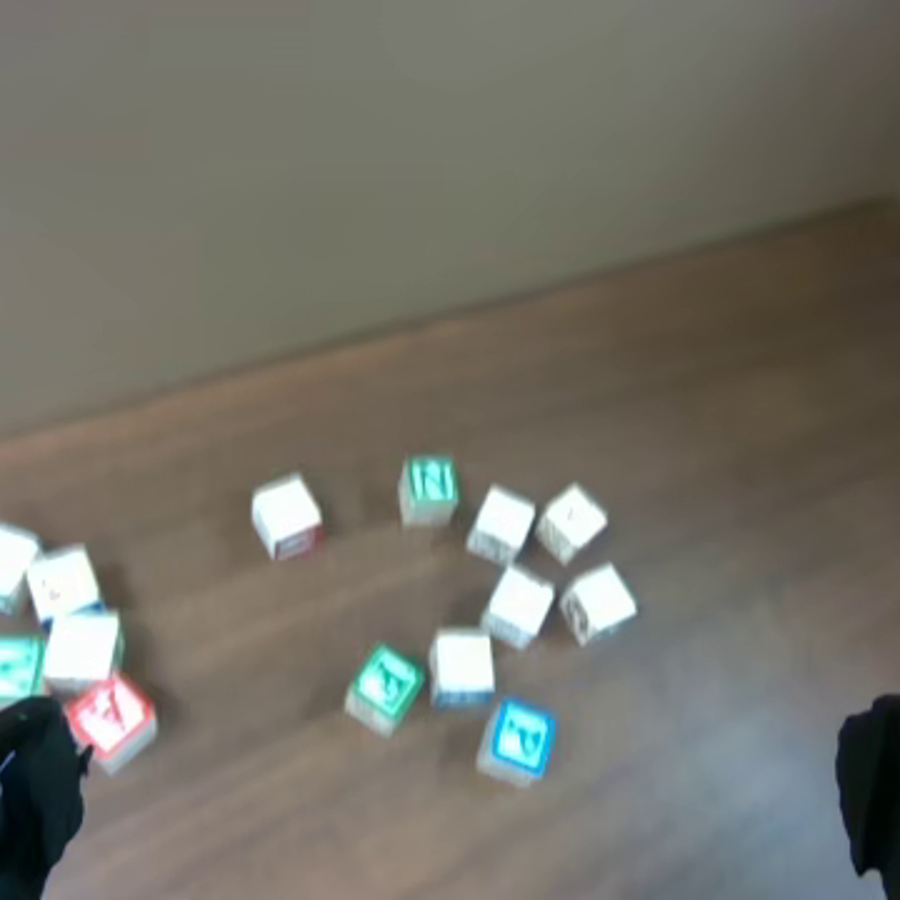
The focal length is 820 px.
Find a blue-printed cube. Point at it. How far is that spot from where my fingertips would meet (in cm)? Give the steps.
Where the fingertips would meet: at (462, 739), depth ≈ 9.5 cm
Blue-printed cube: at (521, 736), depth ≈ 42.0 cm
Forward = object depth - fingertip depth = 42.0 - 9.5 = 32.5 cm
Right of the fingertips ≈ 2.7 cm
Down from the fingertips ≈ 11.4 cm
Distance = sqrt(forward^2 + right^2 + down^2) = sqrt(32.5^2 + 2.7^2 + 11.4^2) = 34.5 cm
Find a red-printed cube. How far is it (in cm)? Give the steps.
Position in the image: (286, 516)
Edge pixels: (270, 484), (303, 551)
Size in pixels = sqrt((303 - 270)^2 + (551 - 484)^2) = 75 px
True size ≈ 4.3 cm
Distance = focal length * true size / size in pixels = 820 * 4.3 / 75 = 47.0 cm
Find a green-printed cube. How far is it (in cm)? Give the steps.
Position in the image: (428, 488)
Edge pixels: (428, 456), (428, 526)
Size in pixels = 526 - 456 = 70 px
True size ≈ 4.3 cm
Distance = focal length * true size / size in pixels = 820 * 4.3 / 70 = 50.4 cm
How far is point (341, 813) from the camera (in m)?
0.41
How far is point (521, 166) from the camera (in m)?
0.51
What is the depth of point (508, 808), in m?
0.43
